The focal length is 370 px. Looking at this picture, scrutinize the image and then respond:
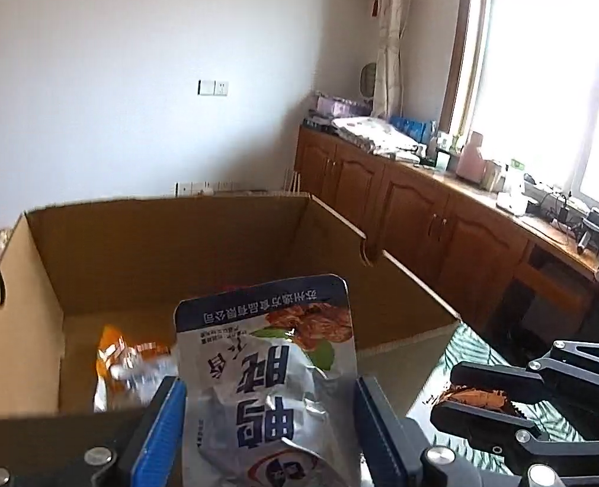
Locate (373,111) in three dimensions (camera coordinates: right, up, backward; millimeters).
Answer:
(431, 764, -1987)

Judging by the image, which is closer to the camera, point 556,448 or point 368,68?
point 556,448

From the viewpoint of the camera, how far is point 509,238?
3.861 ft

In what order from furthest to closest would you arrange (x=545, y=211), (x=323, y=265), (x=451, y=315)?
1. (x=545, y=211)
2. (x=323, y=265)
3. (x=451, y=315)

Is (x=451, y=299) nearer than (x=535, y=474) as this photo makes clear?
No

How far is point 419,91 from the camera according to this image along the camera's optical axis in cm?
188.1

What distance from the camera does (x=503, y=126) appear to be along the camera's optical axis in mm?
1623

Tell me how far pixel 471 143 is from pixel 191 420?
1.744 metres

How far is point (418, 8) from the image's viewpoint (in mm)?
1731

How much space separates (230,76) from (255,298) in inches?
78.41

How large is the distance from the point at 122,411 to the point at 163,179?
1976 millimetres

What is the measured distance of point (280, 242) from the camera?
409 mm

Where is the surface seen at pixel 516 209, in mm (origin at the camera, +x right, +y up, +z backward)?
(835, 156, -1228)

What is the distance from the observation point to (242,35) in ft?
5.781

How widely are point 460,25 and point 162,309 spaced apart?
200.0cm

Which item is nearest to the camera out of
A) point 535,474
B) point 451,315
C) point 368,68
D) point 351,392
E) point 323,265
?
point 535,474

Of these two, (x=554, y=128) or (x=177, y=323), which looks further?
(x=554, y=128)

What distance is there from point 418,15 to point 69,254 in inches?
85.93

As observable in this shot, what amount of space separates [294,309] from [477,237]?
1.357 m

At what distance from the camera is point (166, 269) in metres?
0.357

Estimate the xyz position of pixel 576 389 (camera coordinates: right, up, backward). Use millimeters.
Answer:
(155, -72, -145)

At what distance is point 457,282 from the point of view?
1399 mm

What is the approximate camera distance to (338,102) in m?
1.988
